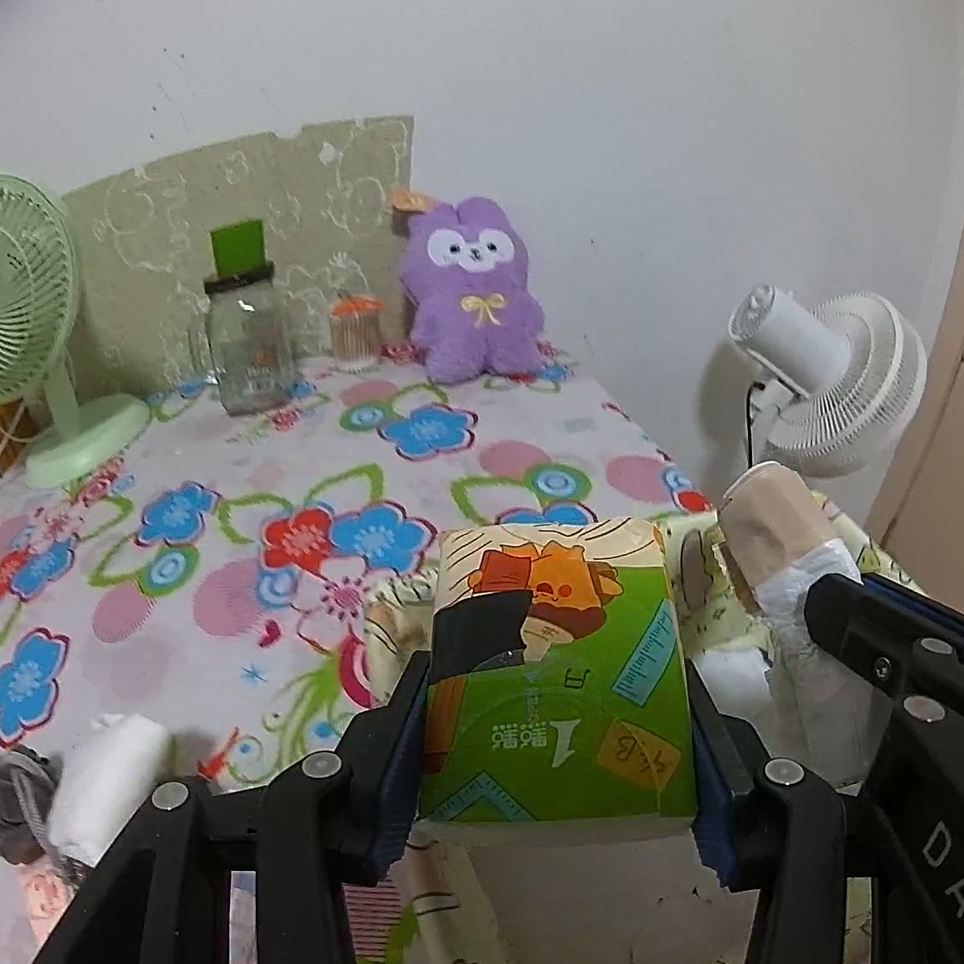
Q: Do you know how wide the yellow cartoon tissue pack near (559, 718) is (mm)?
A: 50 mm
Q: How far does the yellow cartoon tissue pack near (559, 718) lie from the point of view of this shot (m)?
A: 0.092 m
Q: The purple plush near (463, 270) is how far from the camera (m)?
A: 0.479 m
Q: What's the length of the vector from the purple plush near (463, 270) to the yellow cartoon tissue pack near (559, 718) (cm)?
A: 49.2 cm
